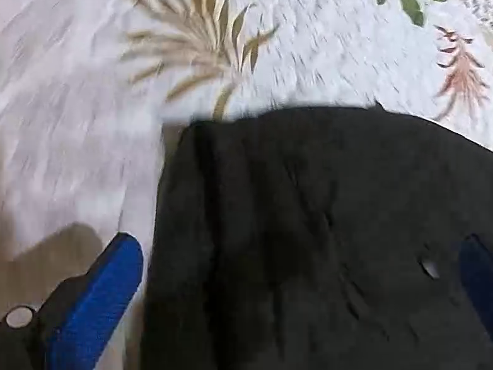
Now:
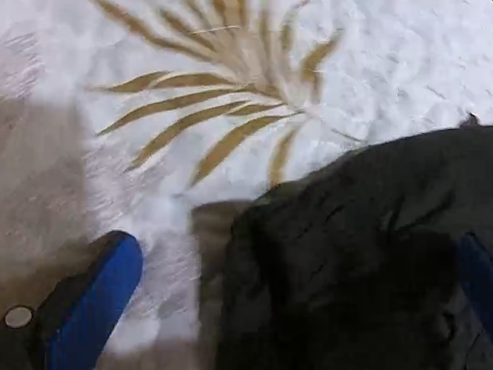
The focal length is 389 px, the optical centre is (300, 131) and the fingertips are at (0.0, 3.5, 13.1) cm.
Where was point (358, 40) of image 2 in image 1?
[289, 35]
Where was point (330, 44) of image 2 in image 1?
[269, 34]
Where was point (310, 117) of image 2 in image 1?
[246, 78]
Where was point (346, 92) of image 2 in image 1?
[275, 67]
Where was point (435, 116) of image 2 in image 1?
[345, 97]
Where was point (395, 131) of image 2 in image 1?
[309, 100]
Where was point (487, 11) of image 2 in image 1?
[405, 30]
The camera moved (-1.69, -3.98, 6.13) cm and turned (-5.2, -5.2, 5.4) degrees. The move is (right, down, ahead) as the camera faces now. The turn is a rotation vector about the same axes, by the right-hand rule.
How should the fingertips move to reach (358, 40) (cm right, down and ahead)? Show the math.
In image 1: (289, 35)
Lens distortion: small
Corrected for the turn = (289, 35) rotated by (5.2, 5.2, -5.4) degrees = (314, -4)
Parallax in x = 314 − 358 = -44 px
Pixels from centre = 314 − 300 = 14 px
Depth = (focal length × move right − pixels from centre × move ahead) / parallax = (389 × (-1.69) − 14 × 6.13) / (-44) = (-657.41 − 85.82) / (-44) = -743.23 / (-44) = 16.9 cm
Right of the camera ≈ 2.6 cm
Down from the camera ≈ -4.1 cm
From the fingertips = (right, down, depth) − fingertips = (2.6, -4.1, 16.9) − (0.0, 3.5, 13.1) = (2.6, -7.6, 3.8) cm
Between the fingers? no
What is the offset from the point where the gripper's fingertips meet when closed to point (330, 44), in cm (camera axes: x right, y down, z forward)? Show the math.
In image 1: (269, 34)
Lens distortion: small
Corrected for the turn = (269, 34) rotated by (5.2, 5.2, -5.4) degrees = (293, -2)
Parallax in y = -2 − 44 = -46 px
Pixels from centre = -2 − 131 = -133 px
Depth = (focal length × move down − pixels from centre × move ahead) / parallax = (389 × (-3.98) − (-133) × 6.13) / (-46) = (-1548.22 − (-815.29)) / (-46) = -732.93 / (-46) = 15.9 cm
Right of the camera = (x − centre x) × depth / focal length = (330 − 300) × 15.9 / 389 = 1.2 cm
Down from the camera = (y − centre y) × depth / focal length = (44 − 131) × 15.9 / 389 = -3.6 cm
From the fingertips = (right, down, depth) − fingertips = (1.2, -3.6, 15.9) − (0.0, 3.5, 13.1) = (1.2, -7.1, 2.8) cm
Between the fingers? no
